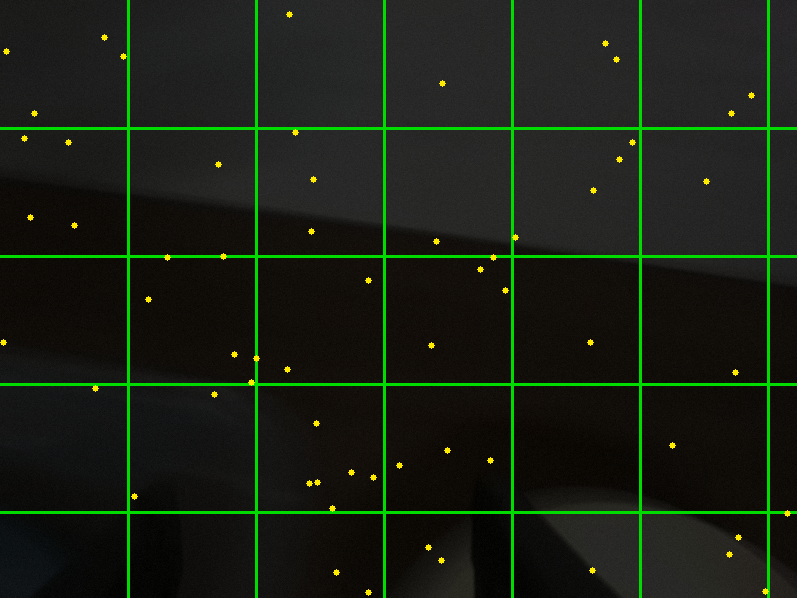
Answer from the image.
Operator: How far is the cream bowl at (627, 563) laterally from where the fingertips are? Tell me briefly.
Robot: It comes to 14.5 cm to the right.
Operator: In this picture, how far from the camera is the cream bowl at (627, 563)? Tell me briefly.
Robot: I'd say 30.7 cm.
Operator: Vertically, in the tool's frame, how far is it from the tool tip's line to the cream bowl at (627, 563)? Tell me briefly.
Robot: Just 18.0 cm down.
